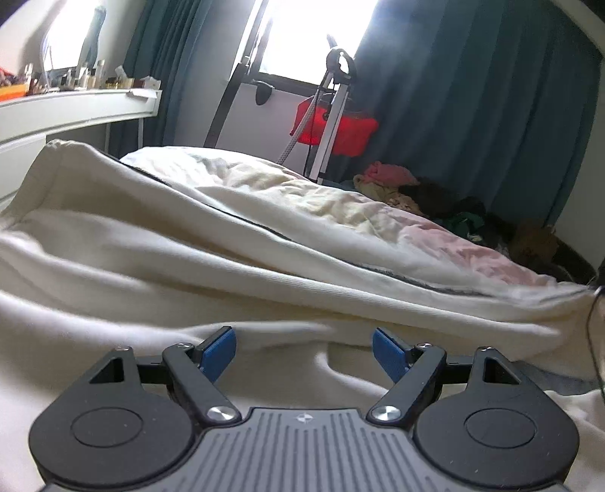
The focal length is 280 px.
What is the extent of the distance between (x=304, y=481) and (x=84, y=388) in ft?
0.214

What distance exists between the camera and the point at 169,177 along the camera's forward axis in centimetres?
35.4

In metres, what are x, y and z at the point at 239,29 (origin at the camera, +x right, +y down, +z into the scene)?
(-0.418, -1.493, 1.310)

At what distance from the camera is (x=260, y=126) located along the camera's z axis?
1539 mm

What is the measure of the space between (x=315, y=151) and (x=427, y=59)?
3.073ft

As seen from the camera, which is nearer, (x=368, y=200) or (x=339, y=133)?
(x=368, y=200)

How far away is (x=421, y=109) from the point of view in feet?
4.362

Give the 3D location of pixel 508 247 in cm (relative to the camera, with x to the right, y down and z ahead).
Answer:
(126.0, -9.7, 142.1)

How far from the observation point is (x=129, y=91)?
3.322 ft

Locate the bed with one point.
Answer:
(340,204)

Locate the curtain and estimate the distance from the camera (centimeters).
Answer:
(472,94), 123.7 centimeters

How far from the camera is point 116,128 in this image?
4.499ft

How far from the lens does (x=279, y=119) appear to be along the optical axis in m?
1.514

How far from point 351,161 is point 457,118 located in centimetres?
71.4

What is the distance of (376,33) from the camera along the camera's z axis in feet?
3.749

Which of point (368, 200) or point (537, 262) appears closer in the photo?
point (368, 200)

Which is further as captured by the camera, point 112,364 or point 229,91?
point 229,91

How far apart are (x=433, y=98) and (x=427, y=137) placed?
0.809 ft

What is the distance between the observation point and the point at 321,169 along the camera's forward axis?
3.573 feet
